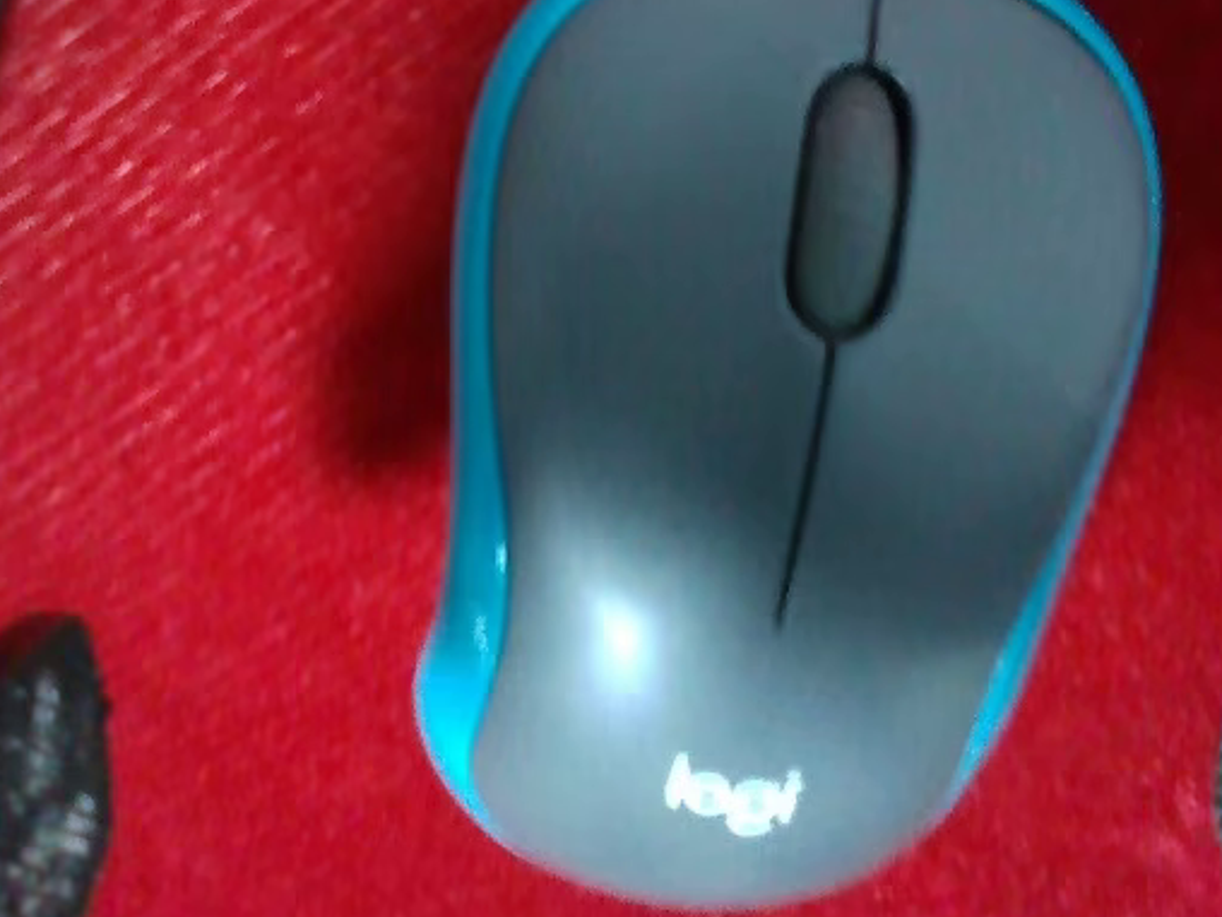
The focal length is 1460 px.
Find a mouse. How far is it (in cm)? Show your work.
Location: (809, 215)
Edges: (454, 379), (1115, 437)
Apparent size = √((1115 − 454)² + (437 − 379)²) = 664 px
Physical size ≈ 5.5 cm
Distance from the camera = focal length × physical size / apparent size = 1460 × 5.5 / 664 = 12.1 cm
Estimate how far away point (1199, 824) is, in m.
0.179
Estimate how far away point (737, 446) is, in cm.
11.4
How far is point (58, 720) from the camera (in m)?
0.116
